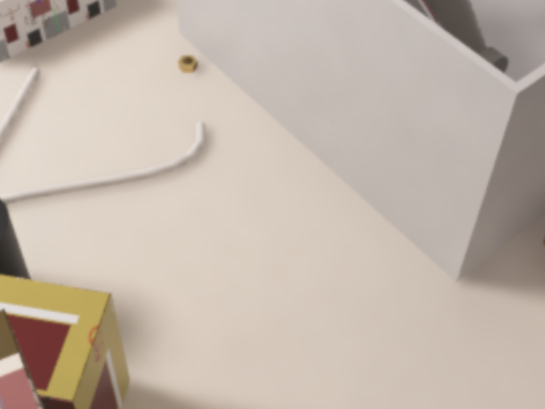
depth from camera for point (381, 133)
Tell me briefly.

Somewhere near 56.4 cm.

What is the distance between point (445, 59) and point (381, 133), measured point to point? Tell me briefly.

Just about 9.4 cm.

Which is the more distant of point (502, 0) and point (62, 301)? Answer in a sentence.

Point (502, 0) is the more distant one.

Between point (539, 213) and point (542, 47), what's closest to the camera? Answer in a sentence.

Point (539, 213) is the nearer one.

